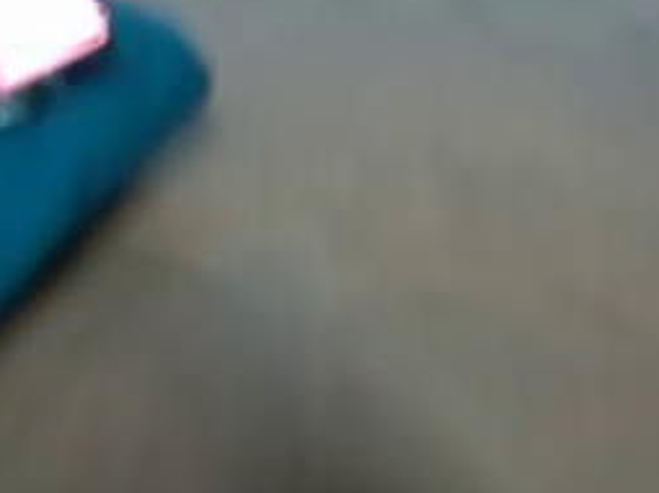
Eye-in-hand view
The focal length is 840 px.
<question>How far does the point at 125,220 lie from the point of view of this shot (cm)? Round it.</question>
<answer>38</answer>
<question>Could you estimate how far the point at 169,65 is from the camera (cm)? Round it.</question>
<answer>34</answer>
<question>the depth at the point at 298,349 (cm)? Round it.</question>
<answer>34</answer>
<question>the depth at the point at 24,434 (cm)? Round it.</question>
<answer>30</answer>
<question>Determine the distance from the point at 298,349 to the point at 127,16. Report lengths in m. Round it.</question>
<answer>0.15</answer>
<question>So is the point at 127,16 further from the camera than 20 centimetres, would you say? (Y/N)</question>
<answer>Y</answer>
